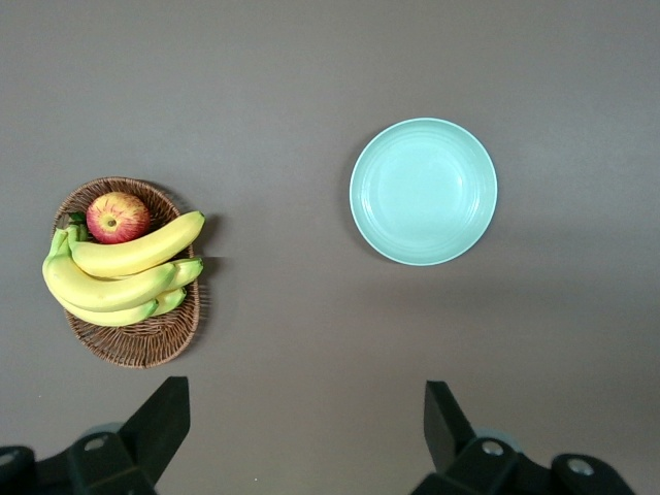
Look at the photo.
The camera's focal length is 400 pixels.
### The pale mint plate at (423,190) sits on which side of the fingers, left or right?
right

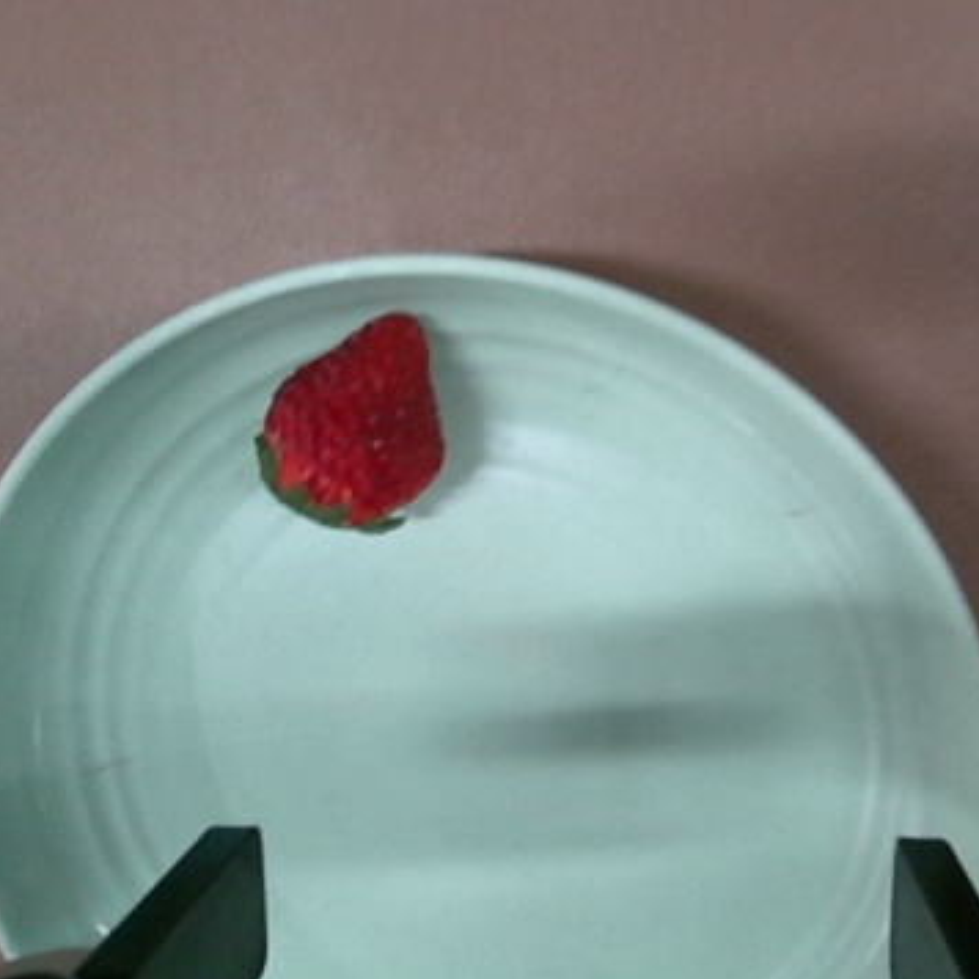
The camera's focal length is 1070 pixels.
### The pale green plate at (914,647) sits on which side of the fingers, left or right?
right

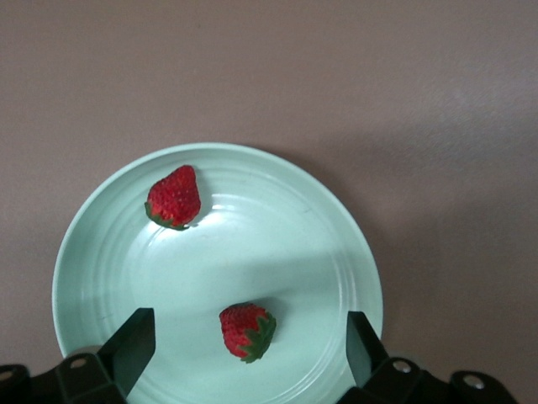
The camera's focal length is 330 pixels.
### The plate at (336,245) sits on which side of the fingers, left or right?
right

